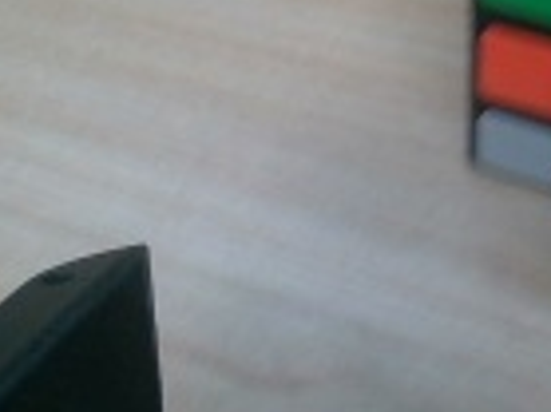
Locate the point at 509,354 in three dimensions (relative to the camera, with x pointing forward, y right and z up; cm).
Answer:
(12.4, 3.5, -2.2)

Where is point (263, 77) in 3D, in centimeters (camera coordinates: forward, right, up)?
(16.1, -0.1, 2.3)

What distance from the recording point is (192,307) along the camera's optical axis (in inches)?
5.46

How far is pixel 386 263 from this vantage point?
136 millimetres

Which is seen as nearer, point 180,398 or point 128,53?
point 180,398

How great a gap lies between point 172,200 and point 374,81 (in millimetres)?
41

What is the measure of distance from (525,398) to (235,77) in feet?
0.258

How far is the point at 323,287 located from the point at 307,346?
0.033ft

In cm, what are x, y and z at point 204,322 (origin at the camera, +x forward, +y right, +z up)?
(13.7, -1.0, -1.8)

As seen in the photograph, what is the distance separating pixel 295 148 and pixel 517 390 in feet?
0.186

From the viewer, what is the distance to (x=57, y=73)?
0.557ft

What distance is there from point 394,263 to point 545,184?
2.8 cm

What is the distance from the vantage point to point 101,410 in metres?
0.083

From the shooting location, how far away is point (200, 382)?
5.18 inches

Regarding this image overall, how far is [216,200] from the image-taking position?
0.487ft

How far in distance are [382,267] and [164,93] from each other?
54mm

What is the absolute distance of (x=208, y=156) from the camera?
0.154m

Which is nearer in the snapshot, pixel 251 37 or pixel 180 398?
pixel 180 398

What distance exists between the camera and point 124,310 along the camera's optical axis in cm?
8.8

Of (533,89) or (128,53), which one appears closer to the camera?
(533,89)

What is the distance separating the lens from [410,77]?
15.5 cm
